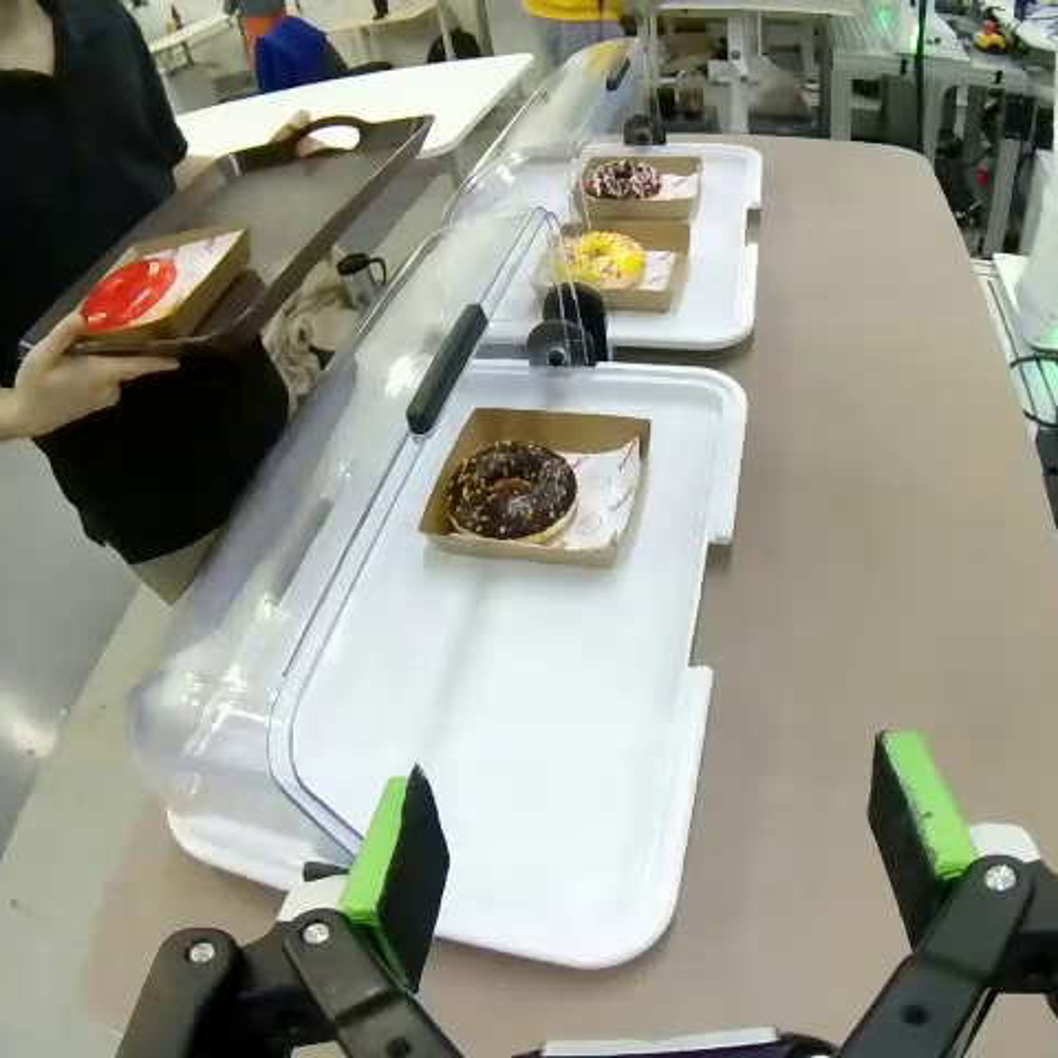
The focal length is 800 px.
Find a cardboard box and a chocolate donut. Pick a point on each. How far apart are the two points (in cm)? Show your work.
Cardboard box: at (565, 430), depth: about 60.4 cm
Chocolate donut: at (516, 490), depth: about 55.8 cm
Gap across the image: about 5.8 cm
Depth gap = 60.4 - 55.8 = 4.6 cm
Distance = sqrt(gap across the image^2 + depth gap^2) = sqrt(5.8^2 + 4.6^2) = 7.4 cm
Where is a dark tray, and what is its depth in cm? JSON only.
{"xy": [296, 203], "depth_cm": 64.7}
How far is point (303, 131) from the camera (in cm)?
74.7
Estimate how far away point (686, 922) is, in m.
0.384
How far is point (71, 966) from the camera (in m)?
1.128
